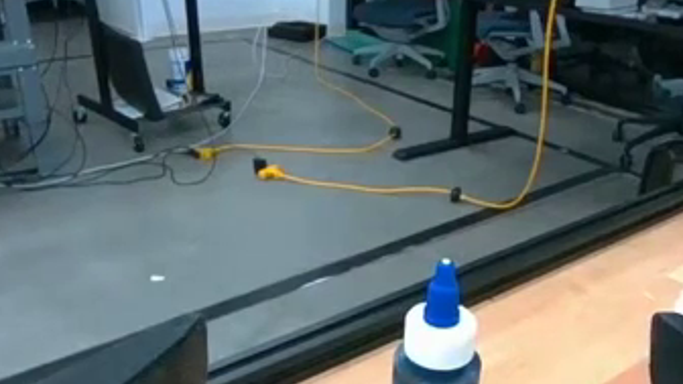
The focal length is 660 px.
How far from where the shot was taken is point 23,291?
1.923 metres

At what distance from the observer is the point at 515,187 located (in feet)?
8.723

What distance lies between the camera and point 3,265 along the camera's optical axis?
207.0 cm

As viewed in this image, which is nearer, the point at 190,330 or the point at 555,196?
the point at 190,330

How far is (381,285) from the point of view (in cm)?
196.5

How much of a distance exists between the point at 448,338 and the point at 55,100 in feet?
11.796

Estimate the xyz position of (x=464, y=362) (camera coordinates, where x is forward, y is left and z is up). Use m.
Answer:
(0.242, -0.046, -0.064)

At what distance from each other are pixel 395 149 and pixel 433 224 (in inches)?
30.51

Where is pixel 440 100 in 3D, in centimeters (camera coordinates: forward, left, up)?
(373.3, -56.1, 51.2)

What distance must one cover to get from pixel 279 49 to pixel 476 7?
2.074 metres

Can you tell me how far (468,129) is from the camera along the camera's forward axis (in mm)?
3203

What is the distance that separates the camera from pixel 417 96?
380.5cm

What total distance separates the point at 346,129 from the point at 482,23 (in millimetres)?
1065

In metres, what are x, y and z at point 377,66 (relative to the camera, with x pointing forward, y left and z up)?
(4.101, -0.225, 0.770)

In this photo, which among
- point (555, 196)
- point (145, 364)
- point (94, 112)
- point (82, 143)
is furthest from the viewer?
point (94, 112)

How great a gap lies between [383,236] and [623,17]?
1.036 meters

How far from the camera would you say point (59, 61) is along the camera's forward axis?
12.377 feet

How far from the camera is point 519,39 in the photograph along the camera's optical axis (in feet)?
11.842

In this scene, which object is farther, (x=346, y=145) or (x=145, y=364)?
(x=346, y=145)

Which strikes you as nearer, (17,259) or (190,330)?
(190,330)

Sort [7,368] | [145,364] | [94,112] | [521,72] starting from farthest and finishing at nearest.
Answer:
[521,72] > [94,112] > [7,368] > [145,364]

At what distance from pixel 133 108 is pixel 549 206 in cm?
184.0

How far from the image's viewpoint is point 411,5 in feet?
12.145
